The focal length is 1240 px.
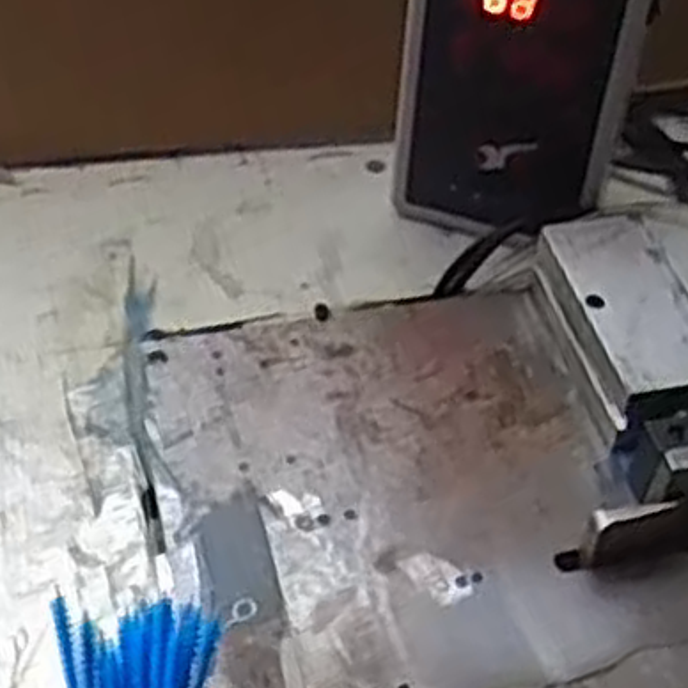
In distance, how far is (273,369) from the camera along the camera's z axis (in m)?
0.58

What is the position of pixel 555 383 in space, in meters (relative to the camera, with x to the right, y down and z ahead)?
(0.099, 0.019, 0.582)

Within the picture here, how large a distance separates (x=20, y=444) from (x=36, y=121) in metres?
0.21

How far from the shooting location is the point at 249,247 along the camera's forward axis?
65.2 centimetres

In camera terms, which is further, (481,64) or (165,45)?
(165,45)

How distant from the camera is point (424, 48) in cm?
59.6

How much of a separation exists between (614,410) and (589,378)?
2.7 cm

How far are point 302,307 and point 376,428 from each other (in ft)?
0.28

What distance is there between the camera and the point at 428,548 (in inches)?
20.41

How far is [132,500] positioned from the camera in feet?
1.76

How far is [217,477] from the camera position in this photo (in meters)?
0.53

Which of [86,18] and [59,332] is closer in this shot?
[59,332]

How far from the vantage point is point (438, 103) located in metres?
0.62

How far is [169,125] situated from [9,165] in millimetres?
91

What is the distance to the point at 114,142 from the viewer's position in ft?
2.29

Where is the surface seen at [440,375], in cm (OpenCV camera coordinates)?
(4.5, 1.5, 58.2)

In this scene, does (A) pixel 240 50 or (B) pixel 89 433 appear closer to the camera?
(B) pixel 89 433

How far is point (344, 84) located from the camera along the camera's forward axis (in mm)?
695

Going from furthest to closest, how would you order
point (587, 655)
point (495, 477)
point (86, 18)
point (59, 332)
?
point (86, 18)
point (59, 332)
point (495, 477)
point (587, 655)

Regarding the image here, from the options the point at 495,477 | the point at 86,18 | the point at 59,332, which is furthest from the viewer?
the point at 86,18

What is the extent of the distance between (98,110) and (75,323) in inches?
5.79

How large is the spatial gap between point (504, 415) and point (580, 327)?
0.05m

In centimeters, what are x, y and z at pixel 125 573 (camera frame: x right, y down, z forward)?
(-9.1, 9.5, 51.2)
